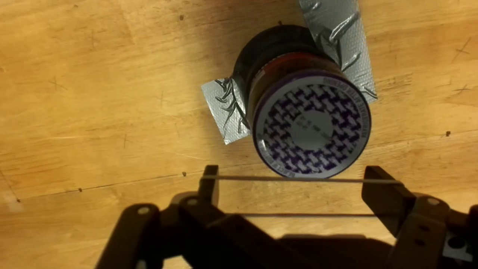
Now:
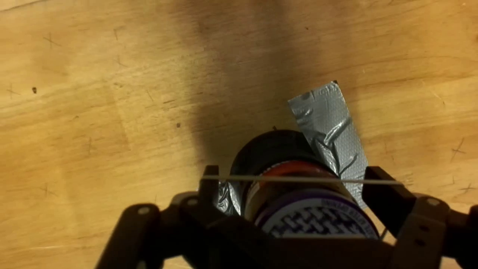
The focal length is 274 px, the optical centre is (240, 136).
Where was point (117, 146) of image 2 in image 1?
[120, 39]
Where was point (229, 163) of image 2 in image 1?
[233, 60]
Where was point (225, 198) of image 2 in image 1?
[229, 95]
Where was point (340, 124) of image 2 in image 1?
[348, 19]
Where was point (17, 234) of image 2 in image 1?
[35, 125]
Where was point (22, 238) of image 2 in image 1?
[40, 129]
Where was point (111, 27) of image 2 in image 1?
out of view
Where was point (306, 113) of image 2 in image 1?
[314, 6]
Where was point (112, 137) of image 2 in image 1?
[114, 29]
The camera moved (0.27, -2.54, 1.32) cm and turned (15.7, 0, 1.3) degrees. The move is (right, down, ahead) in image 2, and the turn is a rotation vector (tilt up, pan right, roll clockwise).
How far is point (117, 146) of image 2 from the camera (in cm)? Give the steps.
Same point in image 1: (120, 39)
Lens distortion: small
Corrected for the turn = (120, 39) rotated by (-15.7, 0, -1.3) degrees = (125, 120)
Disparity in y = 120 − 146 = -26 px
Pixels from centre = 120 − 136 = -16 px
Depth = (focal length × move down − pixels from centre × move ahead) ÷ disparity = (274 × (-2.54) − (-16) × 1.32) ÷ (-26) = (-695.96 − (-21.12)) ÷ (-26) = -674.84 ÷ (-26) = 26.0 cm
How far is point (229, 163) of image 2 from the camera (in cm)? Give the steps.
Same point in image 1: (233, 60)
Lens distortion: small
Corrected for the turn = (233, 60) rotated by (-15.7, 0, -1.3) degrees = (232, 137)
Disparity in y = 137 − 163 = -26 px
Pixels from centre = 137 − 136 = 1 px
Depth = (focal length × move down − pixels from centre × move ahead) ÷ disparity = (274 × (-2.54) − 1 × 1.32) ÷ (-26) = (-695.96 − 1.32) ÷ (-26) = -697.28 ÷ (-26) = 26.8 cm
